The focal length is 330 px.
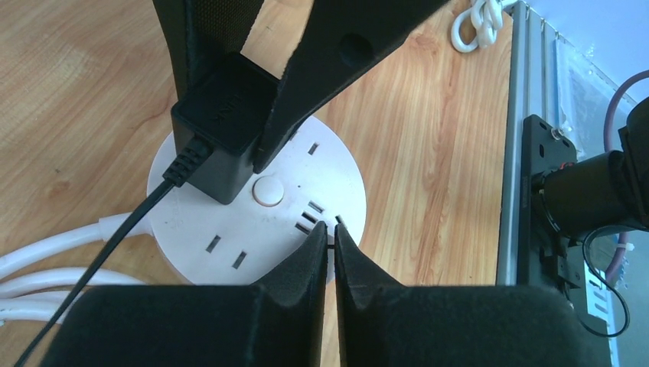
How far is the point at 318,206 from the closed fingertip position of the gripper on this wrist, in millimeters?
14

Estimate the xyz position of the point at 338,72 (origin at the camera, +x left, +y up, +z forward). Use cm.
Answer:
(-0.2, 2.6, 7.4)

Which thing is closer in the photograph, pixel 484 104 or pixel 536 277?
pixel 536 277

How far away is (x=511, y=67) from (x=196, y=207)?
1.279 feet

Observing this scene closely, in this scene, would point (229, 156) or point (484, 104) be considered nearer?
point (229, 156)

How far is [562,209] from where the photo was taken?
0.862 feet

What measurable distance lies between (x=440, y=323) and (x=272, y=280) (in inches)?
2.29

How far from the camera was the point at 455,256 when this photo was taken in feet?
0.767

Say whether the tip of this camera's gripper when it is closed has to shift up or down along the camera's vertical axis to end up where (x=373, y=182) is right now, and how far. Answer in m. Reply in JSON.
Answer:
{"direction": "up", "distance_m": 0.022}

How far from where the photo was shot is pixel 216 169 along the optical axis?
11.4 centimetres

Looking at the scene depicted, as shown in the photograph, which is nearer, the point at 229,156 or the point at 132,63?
the point at 229,156

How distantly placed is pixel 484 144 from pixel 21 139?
0.314 metres

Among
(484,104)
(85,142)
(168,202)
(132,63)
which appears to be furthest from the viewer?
(484,104)

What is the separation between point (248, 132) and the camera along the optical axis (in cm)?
10.4

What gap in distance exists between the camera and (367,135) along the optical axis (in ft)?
0.771

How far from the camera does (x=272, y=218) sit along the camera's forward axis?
14.9 cm

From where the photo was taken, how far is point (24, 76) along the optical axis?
0.499ft

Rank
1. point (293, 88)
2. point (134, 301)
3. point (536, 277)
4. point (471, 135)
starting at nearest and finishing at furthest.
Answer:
point (134, 301), point (293, 88), point (536, 277), point (471, 135)

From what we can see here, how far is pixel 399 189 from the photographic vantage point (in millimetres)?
231

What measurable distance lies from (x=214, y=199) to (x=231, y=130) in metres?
0.048

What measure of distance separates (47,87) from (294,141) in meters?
0.119

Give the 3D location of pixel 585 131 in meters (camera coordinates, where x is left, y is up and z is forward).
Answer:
(-0.308, 0.067, 0.394)

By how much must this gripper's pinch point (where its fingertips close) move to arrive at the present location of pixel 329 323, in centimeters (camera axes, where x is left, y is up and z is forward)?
(0.0, -5.5, 2.8)

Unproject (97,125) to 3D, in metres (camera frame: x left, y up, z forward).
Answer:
(0.113, 0.030, 0.159)

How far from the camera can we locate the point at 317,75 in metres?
0.078

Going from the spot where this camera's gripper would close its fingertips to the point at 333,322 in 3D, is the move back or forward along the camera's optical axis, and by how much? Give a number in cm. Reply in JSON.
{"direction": "forward", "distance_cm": 2.9}

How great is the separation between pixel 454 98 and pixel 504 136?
0.213ft
